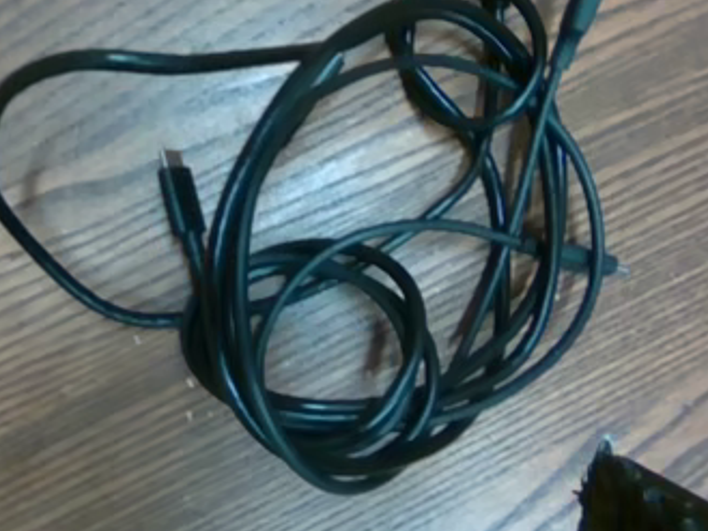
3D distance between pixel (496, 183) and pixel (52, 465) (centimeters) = 17.5
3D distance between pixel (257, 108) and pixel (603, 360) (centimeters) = 14.7
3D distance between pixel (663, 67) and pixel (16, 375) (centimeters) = 24.8
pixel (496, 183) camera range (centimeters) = 24.6
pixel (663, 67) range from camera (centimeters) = 26.2
